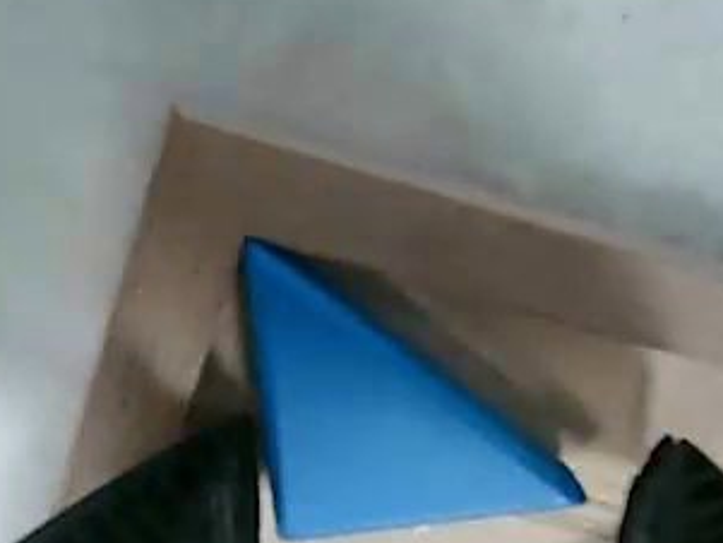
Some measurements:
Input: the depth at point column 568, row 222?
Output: 0.112 m
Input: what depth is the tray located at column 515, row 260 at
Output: 0.111 m
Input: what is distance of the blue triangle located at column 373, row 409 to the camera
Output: 0.110 m
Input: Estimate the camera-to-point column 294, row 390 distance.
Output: 0.108 m
